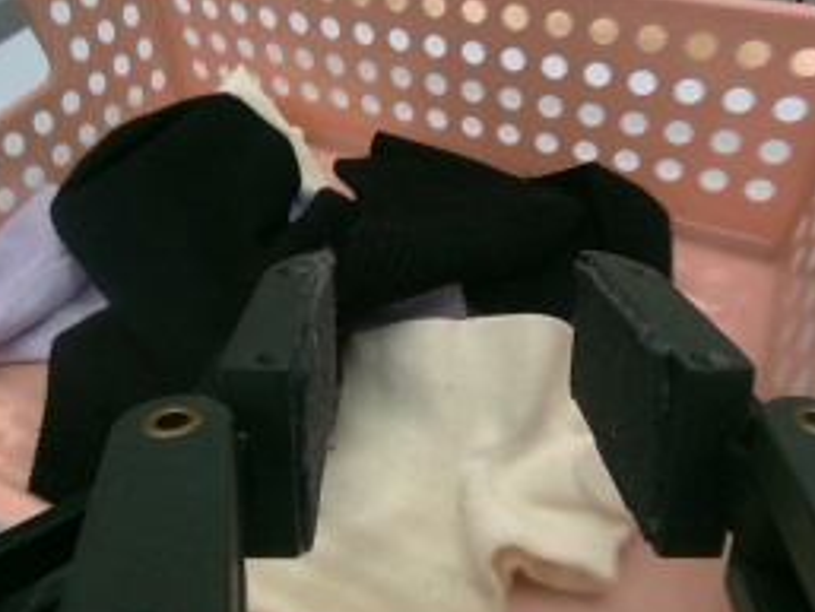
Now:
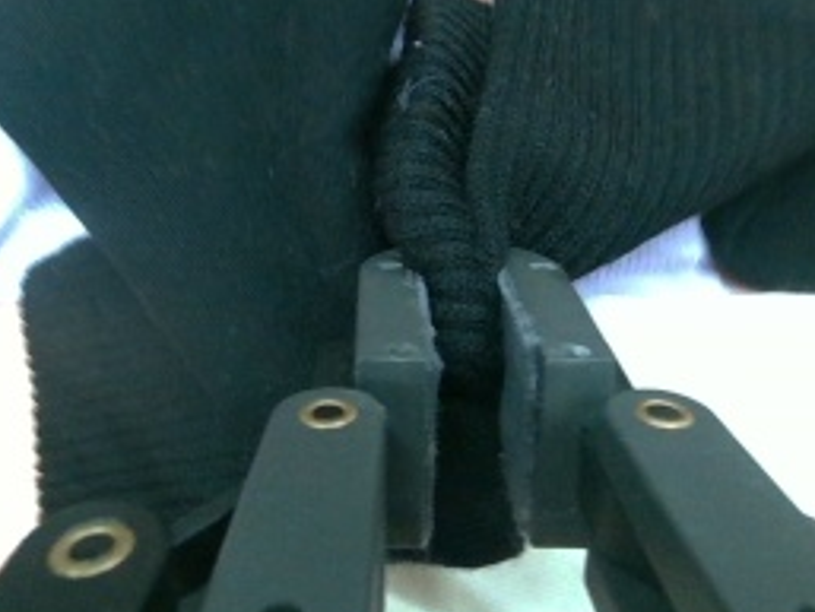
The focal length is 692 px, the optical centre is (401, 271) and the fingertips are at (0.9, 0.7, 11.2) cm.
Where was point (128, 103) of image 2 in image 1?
[143, 238]
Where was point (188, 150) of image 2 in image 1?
[172, 260]
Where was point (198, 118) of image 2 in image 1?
[180, 245]
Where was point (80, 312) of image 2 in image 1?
[92, 351]
